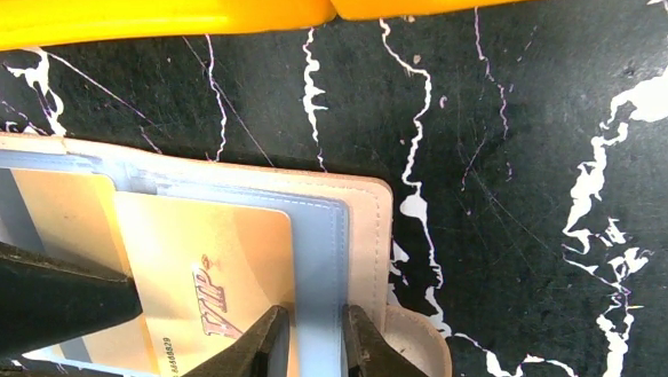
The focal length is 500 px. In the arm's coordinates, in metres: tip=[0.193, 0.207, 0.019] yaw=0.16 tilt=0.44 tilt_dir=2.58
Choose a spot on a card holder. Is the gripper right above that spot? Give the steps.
Card holder: at (368, 225)
Spot straight below the gripper: (314, 311)
Error right in the image ≈ 0.015 m
Error up in the image ≈ 0.031 m
Image right, in the arm's axes = (cos(yaw), sin(yaw)) = (cos(0.16), sin(0.16)) = (0.987, 0.159)
Image up, in the arm's axes = (-sin(yaw), cos(yaw)) = (-0.159, 0.987)
Move = error right × image right + error up × image up = 0.015 × (0.987, 0.159) + 0.031 × (-0.159, 0.987) = (0.010, 0.033) m
New position = tip + move = (0.193, 0.207) + (0.010, 0.033) = (0.203, 0.240) m
Distance to move = √(0.010² + 0.033²) = 0.034 m
Lined up (within 0.02 m)? 0.034 ≥ 0.02, so no
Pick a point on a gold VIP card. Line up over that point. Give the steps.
Gold VIP card: at (206, 287)
Spot straight below the gripper: (314, 311)
Error right in the image ≈ -0.036 m
Error up in the image ≈ 0.003 m
Image right, in the arm's axes = (cos(yaw), sin(yaw)) = (cos(0.16), sin(0.16)) = (0.987, 0.159)
Image up, in the arm's axes = (-sin(yaw), cos(yaw)) = (-0.159, 0.987)
Move = error right × image right + error up × image up = -0.036 × (0.987, 0.159) + 0.003 × (-0.159, 0.987) = (-0.036, -0.003) m
New position = tip + move = (0.193, 0.207) + (-0.036, -0.003) = (0.157, 0.204) m
Distance to move = √((-0.036)² + (-0.003)²) = 0.036 m
Already lined up (within 0.02 m)? 0.036 ≥ 0.02, so no
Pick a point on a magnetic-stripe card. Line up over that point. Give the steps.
Magnetic-stripe card: at (63, 213)
Spot straight below the gripper: (314, 311)
Error right in the image ≈ -0.086 m
Error up in the image ≈ 0.021 m
Image right, in the arm's axes = (cos(yaw), sin(yaw)) = (cos(0.16), sin(0.16)) = (0.987, 0.159)
Image up, in the arm's axes = (-sin(yaw), cos(yaw)) = (-0.159, 0.987)
Move = error right × image right + error up × image up = -0.086 × (0.987, 0.159) + 0.021 × (-0.159, 0.987) = (-0.088, 0.007) m
New position = tip + move = (0.193, 0.207) + (-0.088, 0.007) = (0.105, 0.214) m
Distance to move = √((-0.088)² + 0.007²) = 0.088 m
Already lined up (within 0.02 m)? 0.088 ≥ 0.02, so no
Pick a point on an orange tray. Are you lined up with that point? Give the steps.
Orange tray: at (136, 7)
Spot straight below the gripper: (314, 311)
Error right in the image ≈ -0.020 m
Error up in the image ≈ 0.086 m
Image right, in the arm's axes = (cos(yaw), sin(yaw)) = (cos(0.16), sin(0.16)) = (0.987, 0.159)
Image up, in the arm's axes = (-sin(yaw), cos(yaw)) = (-0.159, 0.987)
Move = error right × image right + error up × image up = -0.020 × (0.987, 0.159) + 0.086 × (-0.159, 0.987) = (-0.033, 0.082) m
New position = tip + move = (0.193, 0.207) + (-0.033, 0.082) = (0.160, 0.289) m
Distance to move = √((-0.033)² + 0.082²) = 0.088 m
Lined up (within 0.02 m)? 0.088 ≥ 0.02, so no
